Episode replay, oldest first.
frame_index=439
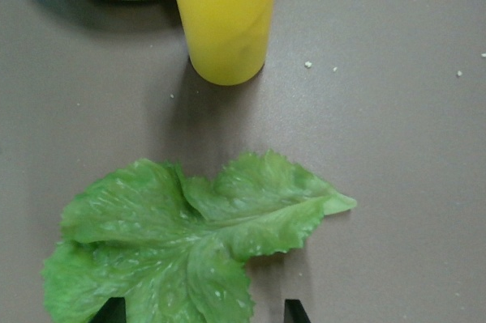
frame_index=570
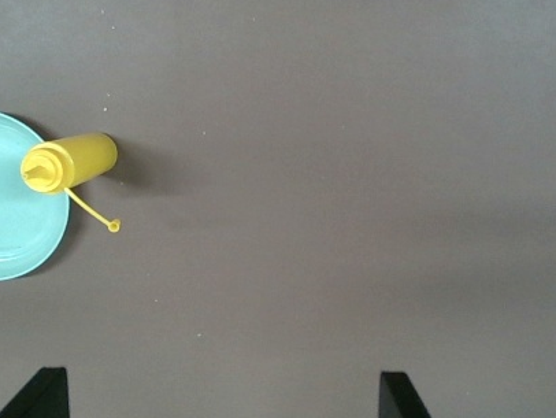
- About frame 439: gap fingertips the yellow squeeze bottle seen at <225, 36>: 13 centimetres
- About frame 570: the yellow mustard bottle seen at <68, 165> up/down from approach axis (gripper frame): 5 centimetres up
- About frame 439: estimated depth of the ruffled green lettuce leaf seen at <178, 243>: 16 centimetres
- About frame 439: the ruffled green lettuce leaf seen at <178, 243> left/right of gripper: Left
